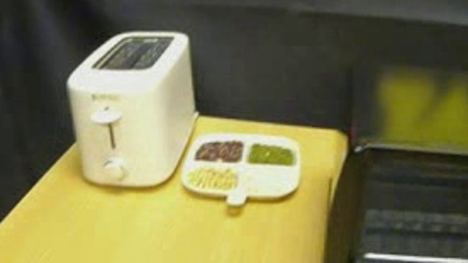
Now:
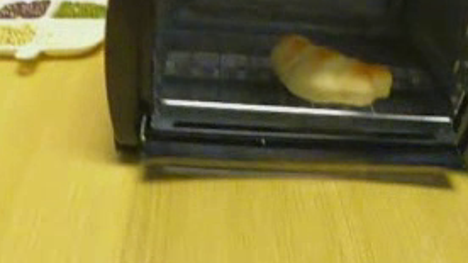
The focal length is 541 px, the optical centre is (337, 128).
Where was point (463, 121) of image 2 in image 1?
out of view
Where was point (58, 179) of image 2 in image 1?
out of view
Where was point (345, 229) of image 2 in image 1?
out of view
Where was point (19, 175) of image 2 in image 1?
out of view
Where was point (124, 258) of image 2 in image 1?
out of view
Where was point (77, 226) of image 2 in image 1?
out of view
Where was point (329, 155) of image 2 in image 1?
out of view
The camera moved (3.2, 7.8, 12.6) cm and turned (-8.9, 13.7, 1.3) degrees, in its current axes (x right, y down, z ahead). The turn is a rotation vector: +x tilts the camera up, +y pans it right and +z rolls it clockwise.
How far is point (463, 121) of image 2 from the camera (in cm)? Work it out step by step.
In image 1: out of view, so can't triangulate
Depth ≈ 40.4 cm
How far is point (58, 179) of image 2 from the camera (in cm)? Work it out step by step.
In image 1: out of view, so can't triangulate
Depth ≈ 34.6 cm
